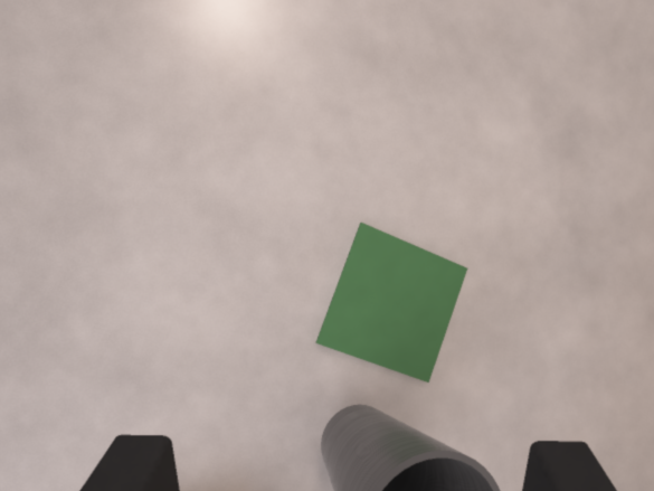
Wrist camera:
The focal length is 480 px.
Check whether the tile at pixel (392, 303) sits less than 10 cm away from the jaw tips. No.
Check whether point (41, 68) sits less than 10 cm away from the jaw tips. No.
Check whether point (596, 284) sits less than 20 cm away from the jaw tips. No.
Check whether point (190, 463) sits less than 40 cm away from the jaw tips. Yes.
